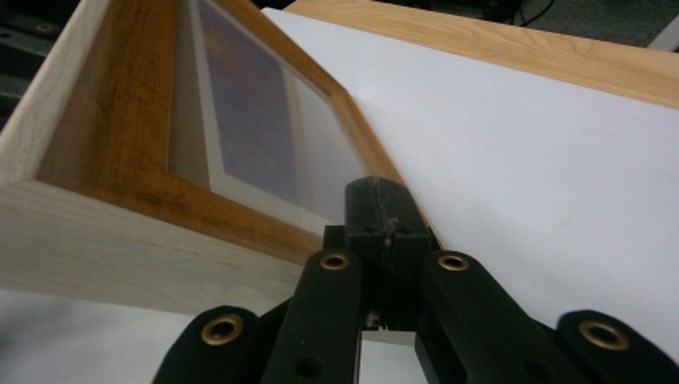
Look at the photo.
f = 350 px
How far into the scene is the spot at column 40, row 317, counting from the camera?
Roughly 27.4 centimeters.
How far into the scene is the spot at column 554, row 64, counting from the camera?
Roughly 33.0 centimeters.
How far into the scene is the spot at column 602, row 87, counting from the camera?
Roughly 29.8 centimeters.
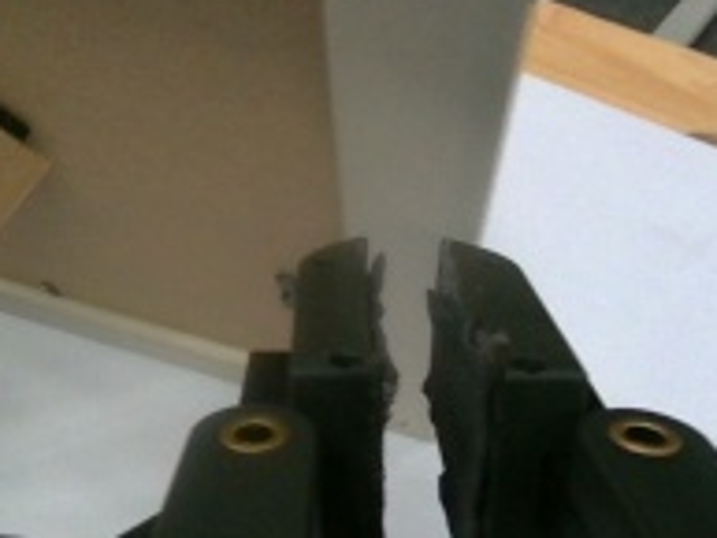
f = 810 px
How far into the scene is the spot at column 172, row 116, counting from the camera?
Roughly 13.8 centimeters.
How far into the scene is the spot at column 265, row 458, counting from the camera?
Roughly 6.7 centimeters.
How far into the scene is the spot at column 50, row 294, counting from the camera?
Roughly 24.8 centimeters.
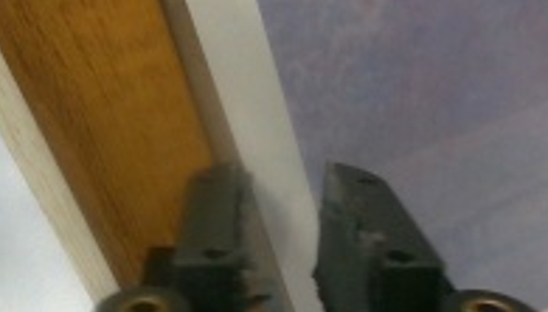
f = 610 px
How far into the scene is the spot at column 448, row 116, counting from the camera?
Roughly 11.3 centimeters.
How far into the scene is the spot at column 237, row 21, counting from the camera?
Roughly 8.8 centimeters.
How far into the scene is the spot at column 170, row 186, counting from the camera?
Roughly 9.3 centimeters.
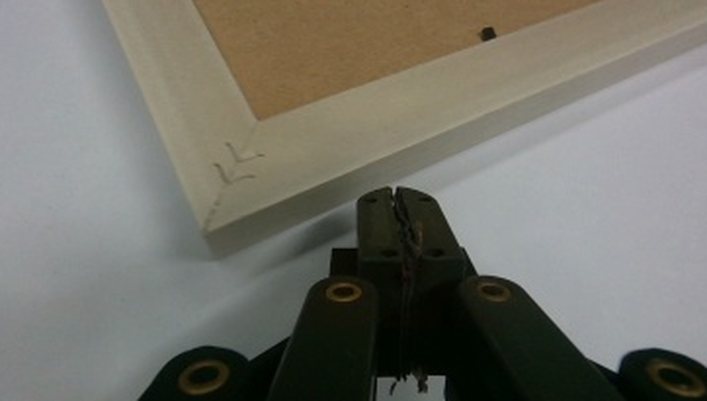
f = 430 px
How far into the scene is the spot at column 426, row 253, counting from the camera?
Roughly 8.0 centimeters.
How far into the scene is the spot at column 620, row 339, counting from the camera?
Roughly 11.3 centimeters.
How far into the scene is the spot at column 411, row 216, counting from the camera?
Roughly 9.3 centimeters.
